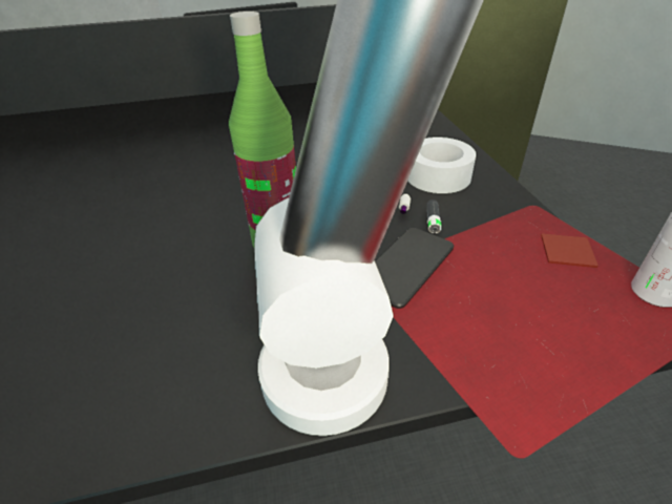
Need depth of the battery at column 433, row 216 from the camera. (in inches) 25.4 in
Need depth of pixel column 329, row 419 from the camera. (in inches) 15.1 in
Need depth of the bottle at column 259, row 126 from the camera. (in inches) 19.4 in
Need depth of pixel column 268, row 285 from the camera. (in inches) 12.4 in
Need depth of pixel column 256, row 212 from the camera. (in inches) 22.4 in
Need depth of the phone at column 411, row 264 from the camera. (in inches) 22.7 in
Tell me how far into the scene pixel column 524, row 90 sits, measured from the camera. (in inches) 69.1 in
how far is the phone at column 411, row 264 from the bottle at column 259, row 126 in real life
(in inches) 10.4 in
